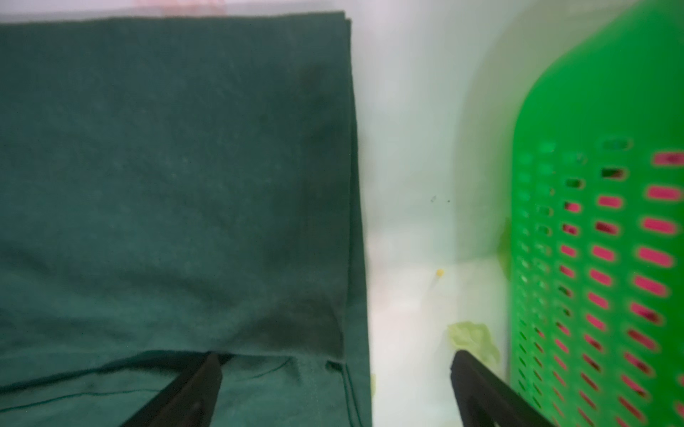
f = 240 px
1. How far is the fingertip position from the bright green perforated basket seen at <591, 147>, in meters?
0.109m
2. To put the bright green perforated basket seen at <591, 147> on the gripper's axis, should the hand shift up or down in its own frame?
up
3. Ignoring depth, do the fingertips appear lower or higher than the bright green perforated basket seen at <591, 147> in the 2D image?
lower
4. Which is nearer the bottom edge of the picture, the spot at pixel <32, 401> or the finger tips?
the spot at pixel <32, 401>
